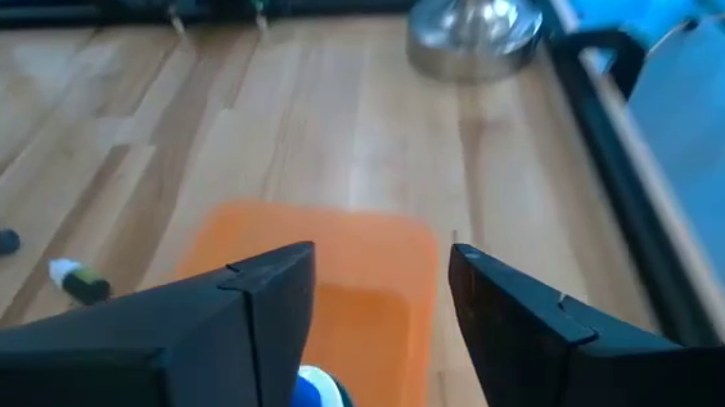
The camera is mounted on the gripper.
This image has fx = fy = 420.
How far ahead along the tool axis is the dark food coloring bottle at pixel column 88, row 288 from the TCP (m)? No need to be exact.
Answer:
Projected onto the approach axis, the distance from the fingertips to the dark food coloring bottle at pixel column 88, row 288 comes to 0.13 m.
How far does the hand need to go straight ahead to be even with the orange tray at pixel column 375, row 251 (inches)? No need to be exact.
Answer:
The along-axis distance from the fingertips to the orange tray at pixel column 375, row 251 works out to 6 in.
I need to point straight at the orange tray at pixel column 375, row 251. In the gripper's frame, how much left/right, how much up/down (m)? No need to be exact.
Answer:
Aligning the claw with the orange tray at pixel column 375, row 251 in the gripper's own frame takes 0.01 m right and 0.08 m down.
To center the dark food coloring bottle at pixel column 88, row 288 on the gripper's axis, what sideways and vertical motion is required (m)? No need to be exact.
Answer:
The alignment correction needed for the dark food coloring bottle at pixel column 88, row 288 in gripper coordinates is 0.18 m left and 0.10 m down.
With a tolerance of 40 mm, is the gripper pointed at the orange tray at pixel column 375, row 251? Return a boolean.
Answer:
False
